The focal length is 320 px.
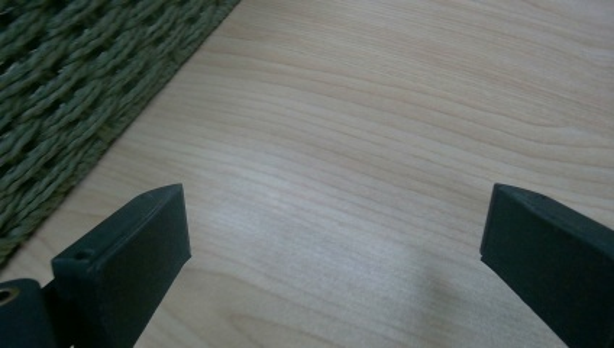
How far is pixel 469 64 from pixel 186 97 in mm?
149

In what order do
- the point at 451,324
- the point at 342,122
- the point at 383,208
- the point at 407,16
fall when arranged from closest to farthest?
the point at 451,324, the point at 383,208, the point at 342,122, the point at 407,16

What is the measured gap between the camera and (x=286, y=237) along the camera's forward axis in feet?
0.409

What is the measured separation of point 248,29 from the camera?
0.185 metres

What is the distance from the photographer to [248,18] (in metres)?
0.190

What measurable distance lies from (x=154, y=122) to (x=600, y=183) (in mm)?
201

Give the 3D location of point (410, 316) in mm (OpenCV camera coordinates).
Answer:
(36, 50, 109)

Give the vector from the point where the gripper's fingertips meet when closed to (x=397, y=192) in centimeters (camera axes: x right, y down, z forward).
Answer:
(2.9, 0.1, 2.0)

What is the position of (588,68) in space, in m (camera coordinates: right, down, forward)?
(0.146, -0.054, 0.162)

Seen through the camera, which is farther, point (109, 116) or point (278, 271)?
point (109, 116)

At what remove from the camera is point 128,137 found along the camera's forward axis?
151 mm

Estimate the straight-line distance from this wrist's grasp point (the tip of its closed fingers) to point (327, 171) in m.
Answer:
0.027

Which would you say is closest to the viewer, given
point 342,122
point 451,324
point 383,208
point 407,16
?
point 451,324

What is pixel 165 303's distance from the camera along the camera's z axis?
11.4 centimetres

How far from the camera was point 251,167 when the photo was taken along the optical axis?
140 mm

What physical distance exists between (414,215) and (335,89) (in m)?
0.074

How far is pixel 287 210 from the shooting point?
13.0cm

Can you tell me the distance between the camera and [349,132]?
5.81 inches

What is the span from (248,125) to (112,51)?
0.210 ft

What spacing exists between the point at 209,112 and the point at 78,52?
56mm

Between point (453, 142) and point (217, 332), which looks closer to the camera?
point (217, 332)

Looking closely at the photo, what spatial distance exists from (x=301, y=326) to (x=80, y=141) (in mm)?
116

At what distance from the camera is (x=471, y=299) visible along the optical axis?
111mm

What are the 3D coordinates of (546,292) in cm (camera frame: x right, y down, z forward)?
(5.3, 2.6, 6.9)

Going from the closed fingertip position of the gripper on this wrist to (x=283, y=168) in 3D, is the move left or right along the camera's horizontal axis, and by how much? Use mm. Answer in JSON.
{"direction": "left", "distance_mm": 19}

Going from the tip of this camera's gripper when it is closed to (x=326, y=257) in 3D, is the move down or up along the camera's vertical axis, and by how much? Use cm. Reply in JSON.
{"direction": "down", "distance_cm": 2.5}

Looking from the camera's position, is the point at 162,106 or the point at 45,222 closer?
the point at 45,222
